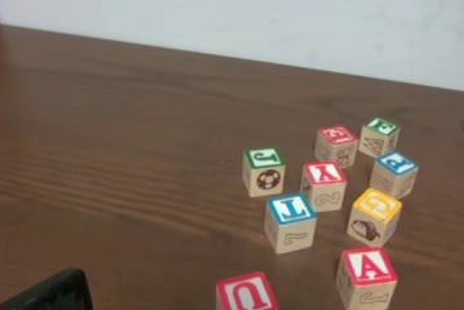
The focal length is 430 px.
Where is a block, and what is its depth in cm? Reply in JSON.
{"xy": [366, 277], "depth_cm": 27.1}
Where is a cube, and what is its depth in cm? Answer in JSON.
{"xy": [375, 213], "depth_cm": 32.2}
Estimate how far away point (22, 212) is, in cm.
33.0
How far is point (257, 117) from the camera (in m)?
0.487
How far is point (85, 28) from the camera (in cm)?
63.7
